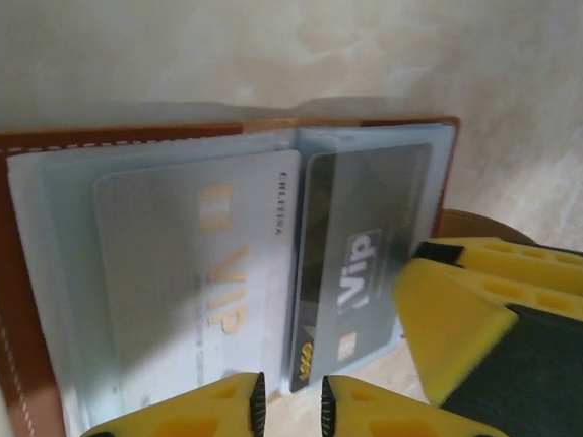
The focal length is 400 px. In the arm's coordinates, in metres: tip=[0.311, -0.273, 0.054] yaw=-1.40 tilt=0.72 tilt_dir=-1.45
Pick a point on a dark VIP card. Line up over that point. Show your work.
Dark VIP card: at (364, 234)
Where the gripper would land: (228, 333)
Error right in the image ≈ 0.051 m
Error up in the image ≈ 0.017 m
Image right, in the arm's axes = (cos(yaw), sin(yaw)) = (cos(-1.40), sin(-1.40)) = (0.170, -0.985)
Image up, in the arm's axes = (-sin(yaw), cos(yaw)) = (0.985, 0.170)
Move = error right * image right + error up * image up = 0.051 * (0.170, -0.985) + 0.017 * (0.985, 0.170) = (0.025, -0.047) m
New position = tip + move = (0.311, -0.273) + (0.025, -0.047) = (0.336, -0.320) m
Distance to move = sqrt(0.025^2 + (-0.047)^2) = 0.053 m
Already lined up (within 0.02 m)? 0.053 >= 0.02, so no
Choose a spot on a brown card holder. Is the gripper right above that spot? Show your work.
Brown card holder: at (3, 306)
Where the gripper would land: (228, 333)
Error right in the image ≈ -0.046 m
Error up in the image ≈ 0.027 m
Image right, in the arm's axes = (cos(yaw), sin(yaw)) = (cos(-1.40), sin(-1.40)) = (0.170, -0.985)
Image up, in the arm's axes = (-sin(yaw), cos(yaw)) = (0.985, 0.170)
Move = error right * image right + error up * image up = -0.046 * (0.170, -0.985) + 0.027 * (0.985, 0.170) = (0.019, 0.050) m
New position = tip + move = (0.311, -0.273) + (0.019, 0.050) = (0.330, -0.223) m
Distance to move = sqrt(0.019^2 + 0.050^2) = 0.053 m
Lined up (within 0.02 m)? 0.053 >= 0.02, so no
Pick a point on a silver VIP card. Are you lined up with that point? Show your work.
Silver VIP card: at (191, 264)
Where the gripper would land: (228, 333)
Error right in the image ≈ -0.009 m
Error up in the image ≈ 0.026 m
Image right, in the arm's axes = (cos(yaw), sin(yaw)) = (cos(-1.40), sin(-1.40)) = (0.170, -0.985)
Image up, in the arm's axes = (-sin(yaw), cos(yaw)) = (0.985, 0.170)
Move = error right * image right + error up * image up = -0.009 * (0.170, -0.985) + 0.026 * (0.985, 0.170) = (0.024, 0.013) m
New position = tip + move = (0.311, -0.273) + (0.024, 0.013) = (0.335, -0.260) m
Distance to move = sqrt(0.024^2 + 0.013^2) = 0.027 m
Lined up (within 0.02 m)? 0.027 >= 0.02, so no
